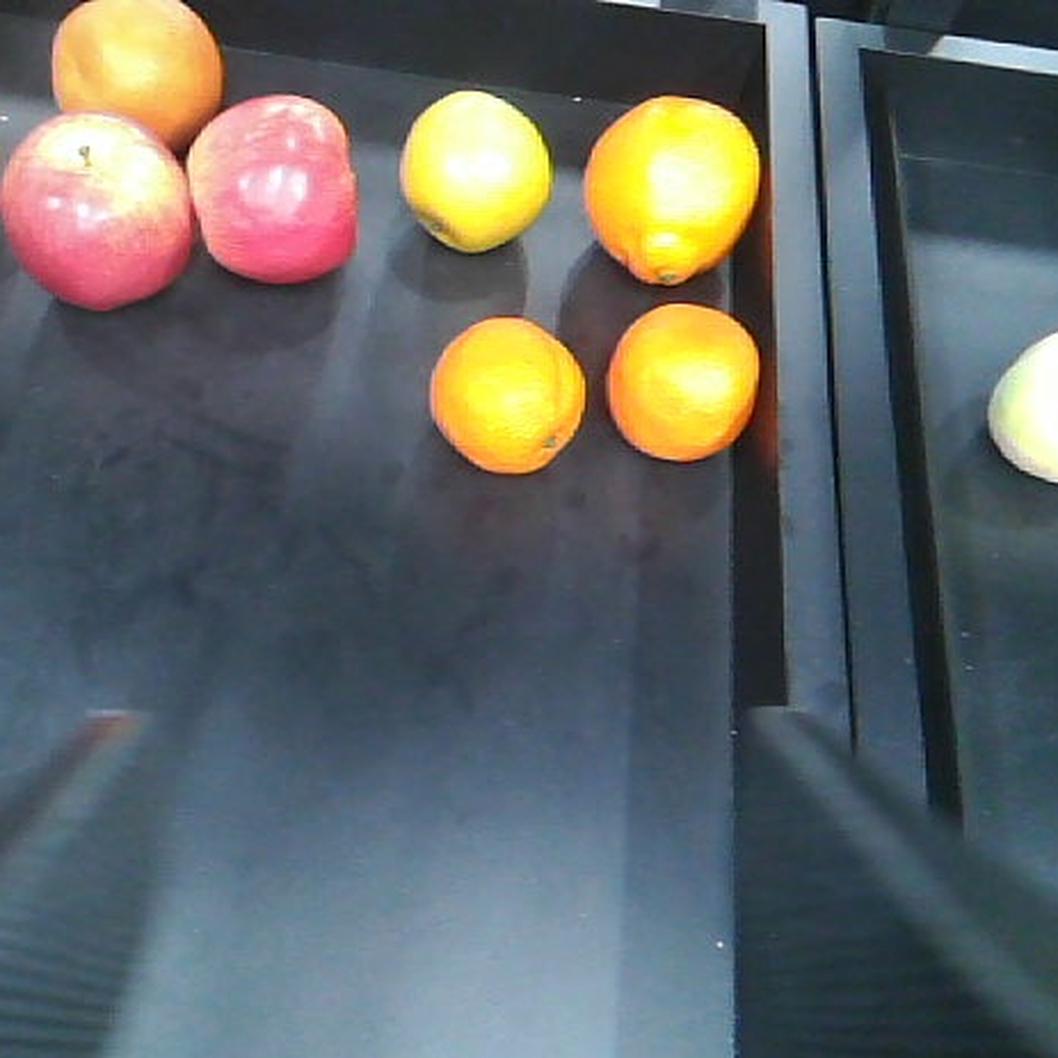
the dark red apple at (x=270, y=170) camera distance (inches) = 22.2
width (the dark red apple at (x=270, y=170)) (inches) = 3.2
